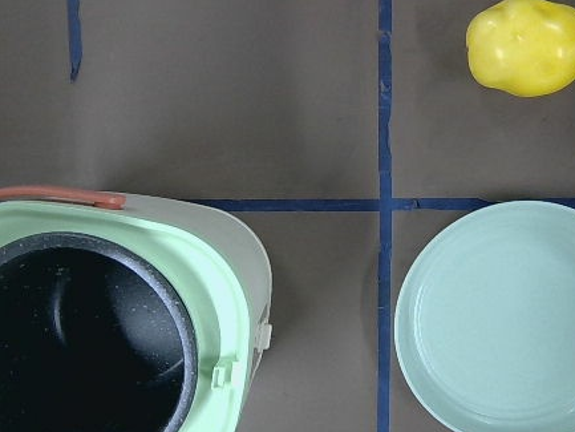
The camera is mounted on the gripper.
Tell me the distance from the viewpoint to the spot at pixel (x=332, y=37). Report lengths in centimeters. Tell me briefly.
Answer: 48 cm from the camera.
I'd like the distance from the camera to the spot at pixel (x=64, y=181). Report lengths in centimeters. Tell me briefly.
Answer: That's 52 cm.
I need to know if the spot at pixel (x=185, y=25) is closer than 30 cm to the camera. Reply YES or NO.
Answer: NO
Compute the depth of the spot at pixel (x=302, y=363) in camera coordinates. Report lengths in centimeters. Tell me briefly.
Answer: Depth: 51 cm.
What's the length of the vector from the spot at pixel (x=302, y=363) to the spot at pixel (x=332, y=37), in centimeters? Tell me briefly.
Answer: That's roughly 26 cm.
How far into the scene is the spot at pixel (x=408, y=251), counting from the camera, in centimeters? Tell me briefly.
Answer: It's roughly 49 cm from the lens.
